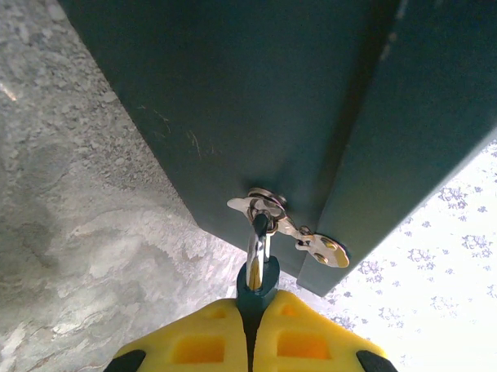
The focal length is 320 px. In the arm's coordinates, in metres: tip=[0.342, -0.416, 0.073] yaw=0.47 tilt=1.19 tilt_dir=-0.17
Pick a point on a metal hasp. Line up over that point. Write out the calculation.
Metal hasp: pixel (306, 237)
Going straight down, the gripper lands at: (106, 241)
Gap right in the picture ≈ 0.024 m
Gap up in the picture ≈ 0.015 m
Picture right, in the arm's axes = (cos(yaw), sin(yaw)) = (cos(0.47), sin(0.47)) = (0.892, 0.453)
Picture up, in the arm's axes = (-sin(yaw), cos(yaw)) = (-0.453, 0.892)
Move = gap right × picture right + gap up × picture up = 0.024 × (0.892, 0.453) + 0.015 × (-0.453, 0.892) = (0.015, 0.024) m
Target = tip + move = (0.342, -0.416) + (0.015, 0.024) = (0.357, -0.392) m
Distance to move = √(0.015² + 0.024²) = 0.028 m
Lined up already (within 0.02 m)? 0.028 ≥ 0.02, so no
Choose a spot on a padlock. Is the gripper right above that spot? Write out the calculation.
Padlock: pixel (258, 287)
Going straight down, the gripper lands at: (106, 241)
Gap right in the picture ≈ 0.005 m
Gap up in the picture ≈ 0.016 m, ignoring height (the point only appears below the landing spot because of the viewpoint)
Picture right, in the arm's axes = (cos(yaw), sin(yaw)) = (cos(0.47), sin(0.47)) = (0.892, 0.453)
Picture up, in the arm's axes = (-sin(yaw), cos(yaw)) = (-0.453, 0.892)
Move = gap right × picture right + gap up × picture up = 0.005 × (0.892, 0.453) + 0.016 × (-0.453, 0.892) = (-0.003, 0.017) m
Target = tip + move = (0.342, -0.416) + (-0.003, 0.017) = (0.339, -0.399) m
Distance to move = √((-0.003)² + 0.017²) = 0.017 m
Lined up (within 0.02 m)? 0.017 < 0.02, so yes
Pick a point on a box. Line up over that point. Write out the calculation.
Box: pixel (250, 98)
Going straight down, the gripper lands at: (106, 241)
Gap right in the picture ≈ 0.023 m
Gap up in the picture ≈ 0.059 m
Picture right, in the arm's axes = (cos(yaw), sin(yaw)) = (cos(0.47), sin(0.47)) = (0.892, 0.453)
Picture up, in the arm's axes = (-sin(yaw), cos(yaw)) = (-0.453, 0.892)
Move = gap right × picture right + gap up × picture up = 0.023 × (0.892, 0.453) + 0.059 × (-0.453, 0.892) = (-0.006, 0.063) m
Target = tip + move = (0.342, -0.416) + (-0.006, 0.063) = (0.336, -0.353) m
Distance to move = √((-0.006)² + 0.063²) = 0.063 m
Lined up already (within 0.02 m)? 0.063 ≥ 0.02, so no
